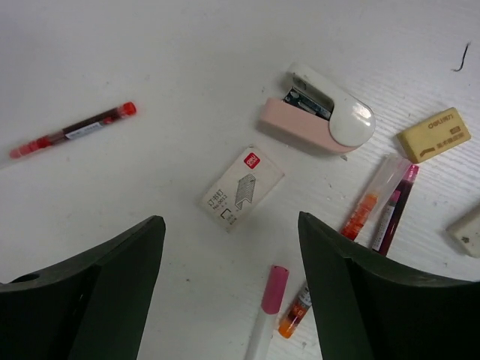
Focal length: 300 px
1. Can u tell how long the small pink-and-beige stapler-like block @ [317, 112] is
It comes to about 0.056 metres.
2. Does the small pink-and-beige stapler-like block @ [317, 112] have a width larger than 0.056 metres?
No
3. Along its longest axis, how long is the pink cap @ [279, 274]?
I make the pink cap @ [279, 274] about 0.033 metres.
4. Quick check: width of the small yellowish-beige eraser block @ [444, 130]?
Looks like 0.022 metres.
